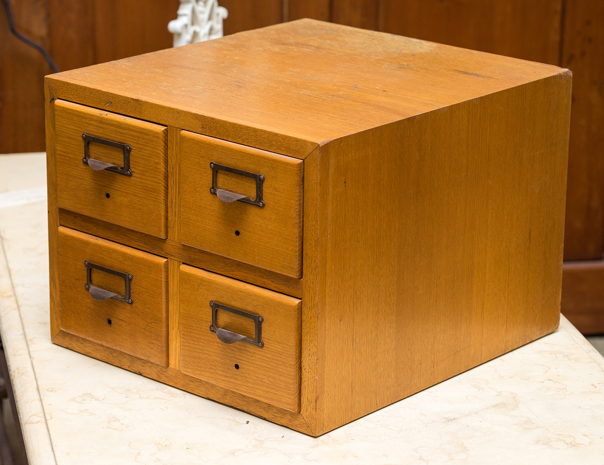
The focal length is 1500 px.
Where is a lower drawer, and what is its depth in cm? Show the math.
Position in the image: (234, 322)
Edges: (180, 279), (299, 393)
Size in the image = sqrt((299 - 180)**2 + (393 - 279)**2) = 165 px
True size ~ 17.0 cm
Depth = focal length * true size / size in the image = 1500 * 17.0 / 165 = 154.5 cm
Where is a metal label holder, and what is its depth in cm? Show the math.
Position in the image: (242, 313)
Edges: (209, 305), (261, 334)
Size in the image = sqrt((261 - 209)**2 + (334 - 305)**2) = 60 px
True size ~ 6.1 cm
Depth = focal length * true size / size in the image = 1500 * 6.1 / 60 = 152.5 cm
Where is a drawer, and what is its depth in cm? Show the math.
Position in the image: (241, 215)
Edges: (180, 144), (301, 261)
Size in the image = sqrt((301 - 180)**2 + (261 - 144)**2) = 168 px
True size ~ 16.8 cm
Depth = focal length * true size / size in the image = 1500 * 16.8 / 168 = 150.0 cm
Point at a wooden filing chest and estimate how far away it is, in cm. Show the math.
Position in the image: (307, 215)
Edges: (49, 226), (564, 204)
Size in the image = sqrt((564 - 49)**2 + (226 - 204)**2) = 515 px
True size ~ 54.1 cm
Depth = focal length * true size / size in the image = 1500 * 54.1 / 515 = 157.6 cm
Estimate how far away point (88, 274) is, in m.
1.654
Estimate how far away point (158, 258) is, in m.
1.595
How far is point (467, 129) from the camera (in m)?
1.553
